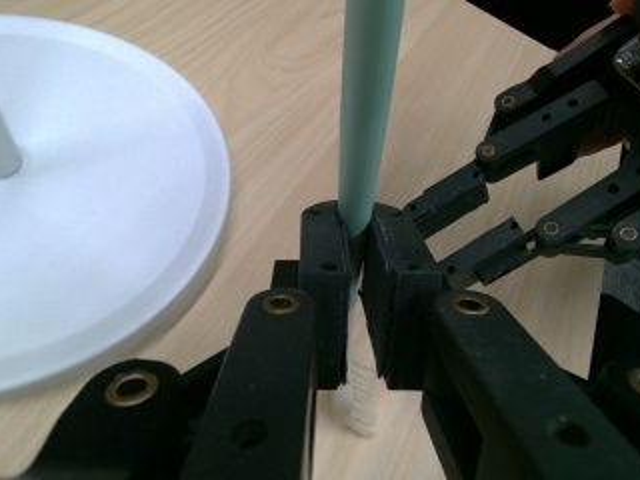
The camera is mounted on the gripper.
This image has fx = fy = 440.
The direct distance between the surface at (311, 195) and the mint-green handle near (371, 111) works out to 16.5 cm.
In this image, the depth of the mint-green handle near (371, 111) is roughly 8.2 cm.
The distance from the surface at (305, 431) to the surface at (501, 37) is 43.4 cm.
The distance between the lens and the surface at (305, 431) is 5.1 cm.
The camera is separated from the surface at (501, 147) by 16.8 cm.
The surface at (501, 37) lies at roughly 39.3 cm from the camera.
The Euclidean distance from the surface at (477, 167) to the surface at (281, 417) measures 14.8 cm.
